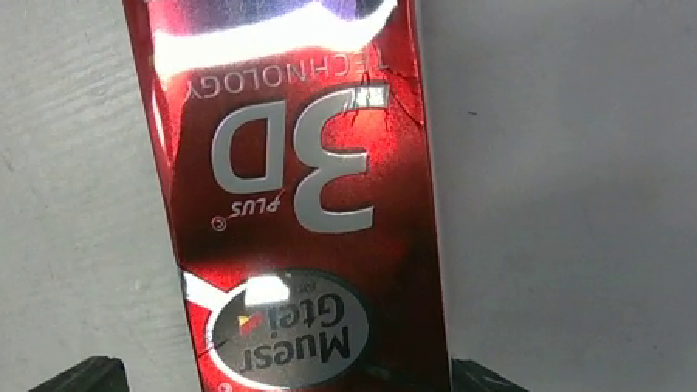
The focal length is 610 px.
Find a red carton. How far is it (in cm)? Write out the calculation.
Position in the image: (273, 22)
Opposite edges: (156, 166), (426, 139)
Size in the image = sqrt((426 - 156)**2 + (166 - 139)**2) = 271 px
Physical size ~ 5.0 cm
Distance = focal length * physical size / size in the image = 610 * 5.0 / 271 = 11.3 cm
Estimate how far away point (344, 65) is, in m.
0.105
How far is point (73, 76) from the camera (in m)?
0.161
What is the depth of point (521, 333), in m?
0.162
